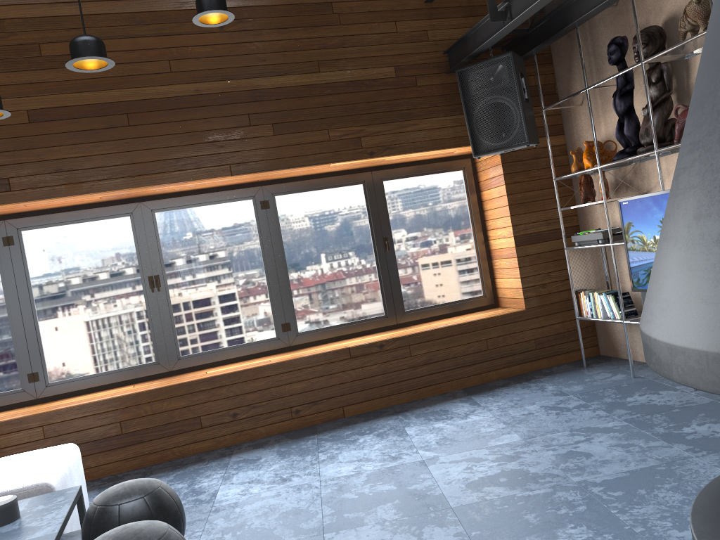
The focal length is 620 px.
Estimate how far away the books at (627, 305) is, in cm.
468.8
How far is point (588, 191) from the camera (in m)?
4.873
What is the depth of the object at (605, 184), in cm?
474.0
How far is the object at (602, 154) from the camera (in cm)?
470.3
